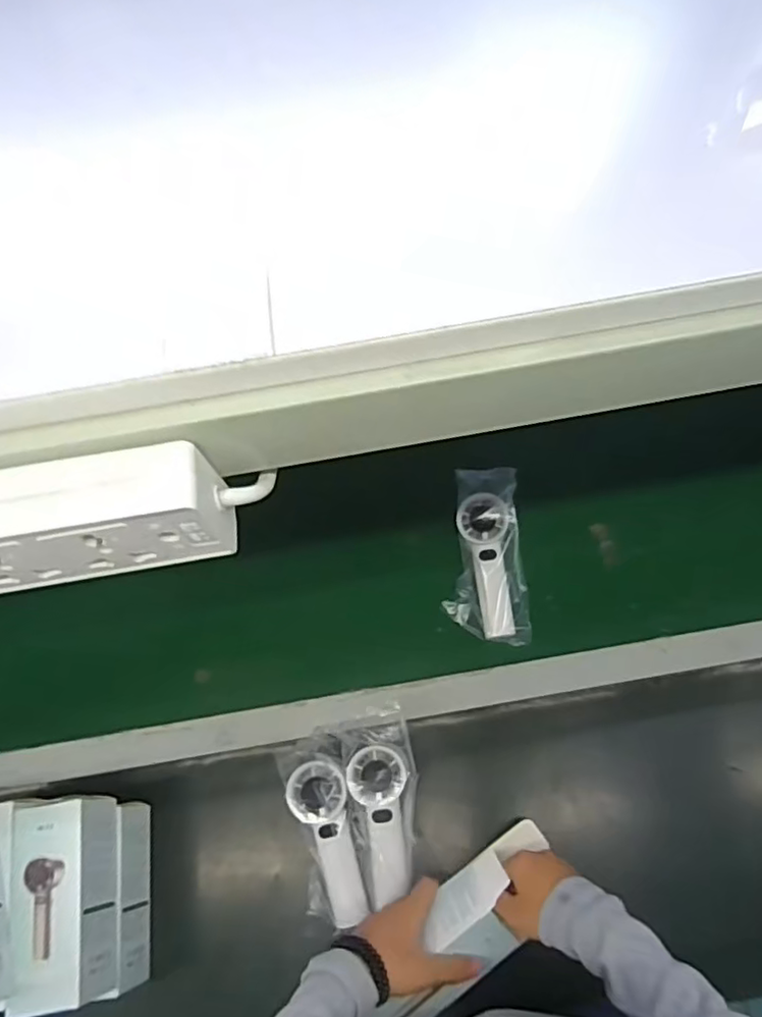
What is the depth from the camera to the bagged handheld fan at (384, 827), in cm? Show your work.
Edge pixels: (365, 724), (398, 899)
True span across the view ≈ 17.7 cm
Span in the image = sqrt((398 - 365)^2 + (899 - 724)^2) = 178 px
Focal length ≈ 630 px
Distance from the camera = focal length * true span / span in the image = 630 * 17.7 / 178 = 62.6 cm
